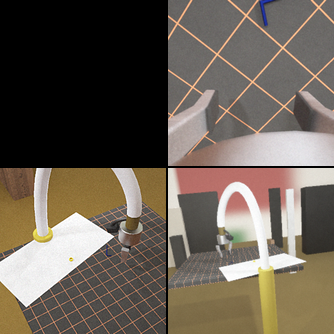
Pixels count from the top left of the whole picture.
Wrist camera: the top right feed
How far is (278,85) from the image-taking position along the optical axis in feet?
0.565

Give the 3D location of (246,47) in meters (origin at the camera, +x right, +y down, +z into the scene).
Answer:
(-0.005, -0.035, 0.157)

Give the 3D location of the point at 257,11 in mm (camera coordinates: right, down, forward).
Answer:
(6, -66, 146)

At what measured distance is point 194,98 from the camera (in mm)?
177

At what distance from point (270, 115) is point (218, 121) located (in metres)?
0.062

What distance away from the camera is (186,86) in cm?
17.2

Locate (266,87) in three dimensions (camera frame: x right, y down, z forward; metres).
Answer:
(0.017, 0.005, 0.173)

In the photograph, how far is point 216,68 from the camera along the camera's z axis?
0.165 metres

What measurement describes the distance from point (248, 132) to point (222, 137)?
33 millimetres

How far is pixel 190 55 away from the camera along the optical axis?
0.524 feet

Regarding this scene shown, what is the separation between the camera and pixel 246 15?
147mm

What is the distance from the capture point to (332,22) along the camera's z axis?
15.0 centimetres

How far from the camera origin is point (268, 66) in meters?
0.164

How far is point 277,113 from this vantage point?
18.4 centimetres

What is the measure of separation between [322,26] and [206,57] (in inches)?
4.58
